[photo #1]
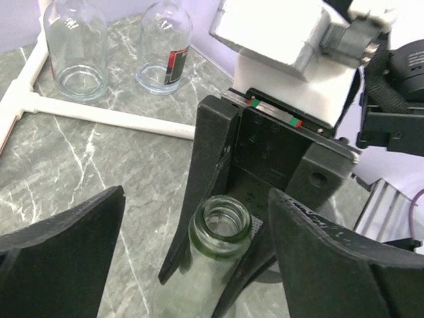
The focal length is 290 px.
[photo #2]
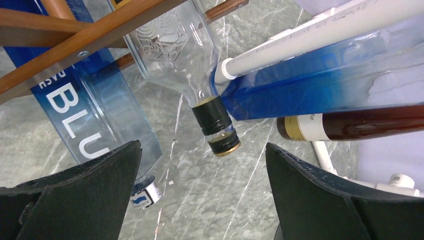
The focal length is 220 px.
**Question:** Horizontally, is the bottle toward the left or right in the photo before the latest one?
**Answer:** left

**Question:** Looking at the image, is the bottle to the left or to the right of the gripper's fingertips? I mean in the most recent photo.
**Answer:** right

